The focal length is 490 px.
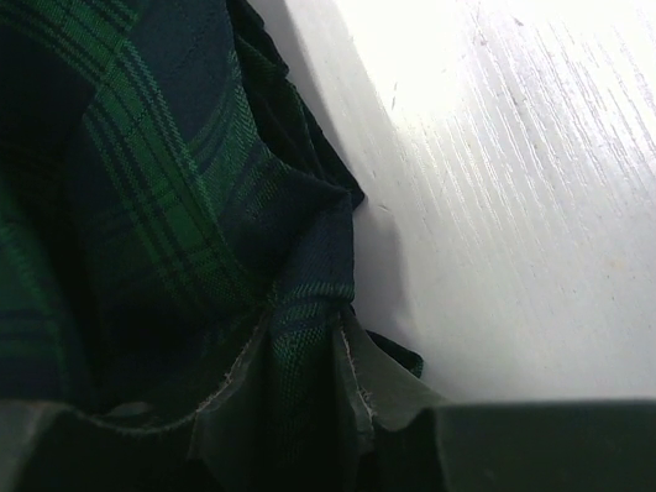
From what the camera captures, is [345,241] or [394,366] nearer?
[394,366]

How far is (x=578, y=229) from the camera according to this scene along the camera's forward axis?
0.381 ft

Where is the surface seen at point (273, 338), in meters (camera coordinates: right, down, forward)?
(-0.014, 0.023, 0.121)

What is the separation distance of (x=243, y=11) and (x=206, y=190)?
2.39 inches

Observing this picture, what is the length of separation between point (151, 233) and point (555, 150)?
136mm

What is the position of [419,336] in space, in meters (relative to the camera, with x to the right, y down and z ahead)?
(0.026, 0.026, 0.138)

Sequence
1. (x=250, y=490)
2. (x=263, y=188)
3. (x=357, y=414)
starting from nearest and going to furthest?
(x=357, y=414), (x=250, y=490), (x=263, y=188)

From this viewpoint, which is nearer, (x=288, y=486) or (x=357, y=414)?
(x=357, y=414)

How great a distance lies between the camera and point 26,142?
0.19 meters

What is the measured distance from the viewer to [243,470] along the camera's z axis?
9.8 centimetres

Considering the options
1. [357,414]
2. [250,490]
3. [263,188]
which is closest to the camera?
[357,414]

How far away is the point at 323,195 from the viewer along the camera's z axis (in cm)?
14.4

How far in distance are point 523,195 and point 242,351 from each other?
7.9cm

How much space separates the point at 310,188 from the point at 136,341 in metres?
0.10

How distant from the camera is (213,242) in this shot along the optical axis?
0.16 metres

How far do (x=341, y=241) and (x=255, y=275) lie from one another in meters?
0.03

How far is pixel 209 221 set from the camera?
0.16 m

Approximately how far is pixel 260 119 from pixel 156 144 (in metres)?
0.04

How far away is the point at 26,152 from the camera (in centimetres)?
19.2

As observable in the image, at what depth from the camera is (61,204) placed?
20.1 cm

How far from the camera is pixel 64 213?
0.659ft

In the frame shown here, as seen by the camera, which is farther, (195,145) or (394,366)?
(195,145)

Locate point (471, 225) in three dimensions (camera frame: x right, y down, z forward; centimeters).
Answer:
(3.8, -0.5, 12.9)
